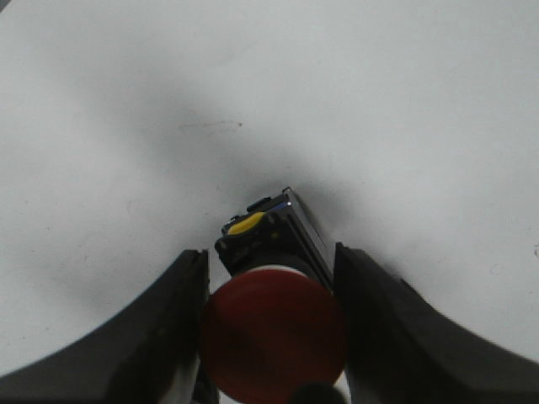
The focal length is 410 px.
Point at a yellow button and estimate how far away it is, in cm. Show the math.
Location: (248, 223)
Edge pixels: (228, 234), (263, 215)
Apparent span = √((263 - 228)² + (234 - 215)²) = 40 px
True span ≈ 1.4 cm
Distance = focal length × true span / apparent span = 410 × 1.4 / 40 = 14.3 cm
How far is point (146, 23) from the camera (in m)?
0.158
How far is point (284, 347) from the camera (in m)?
0.097
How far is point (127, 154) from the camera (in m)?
0.165
